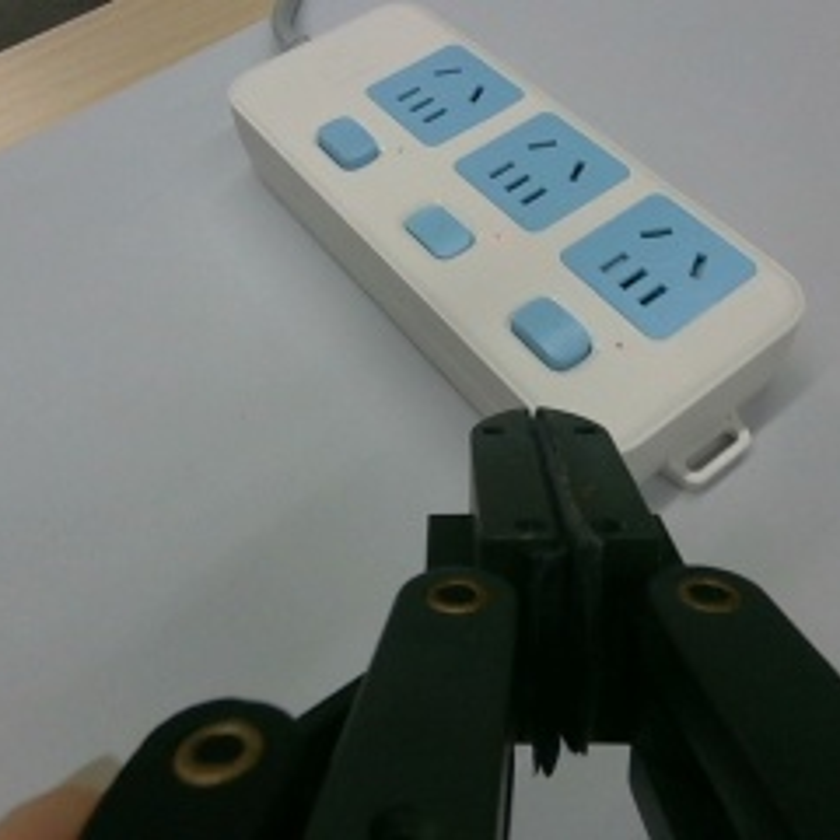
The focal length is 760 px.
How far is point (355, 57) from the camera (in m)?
0.227
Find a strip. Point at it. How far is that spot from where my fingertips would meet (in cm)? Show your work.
Where the fingertips would meet: at (537, 471), depth: about 11.4 cm
Strip: at (519, 225), depth: about 18.9 cm
Forward = object depth - fingertip depth = 18.9 - 11.4 = 7.5 cm
Right of the fingertips: about 0.2 cm
Down from the fingertips: about -5.6 cm
Distance = sqrt(forward^2 + right^2 + down^2) = sqrt(7.5^2 + 0.2^2 + (-5.6)^2) = 9.4 cm
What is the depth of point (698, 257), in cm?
18.1
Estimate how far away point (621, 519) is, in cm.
8.2
